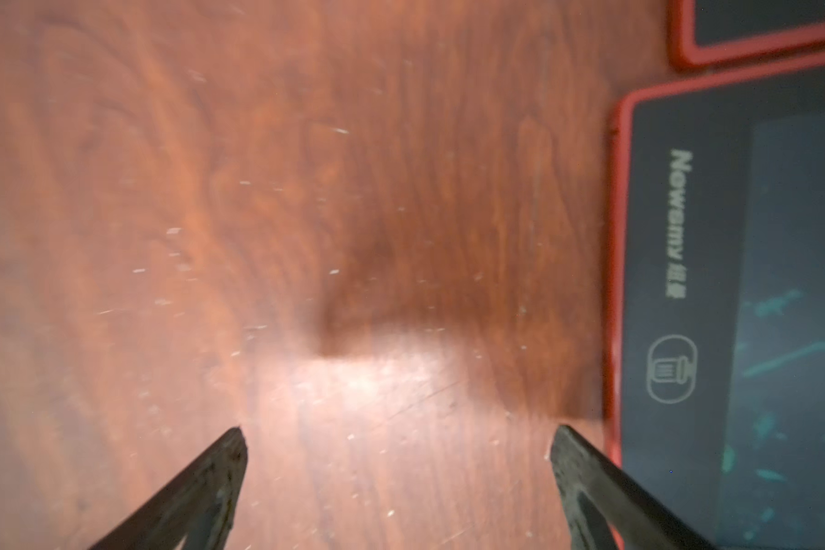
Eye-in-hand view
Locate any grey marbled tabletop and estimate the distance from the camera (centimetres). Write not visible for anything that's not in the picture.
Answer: not visible
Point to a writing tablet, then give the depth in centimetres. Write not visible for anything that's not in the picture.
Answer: (690, 286), 9 centimeters
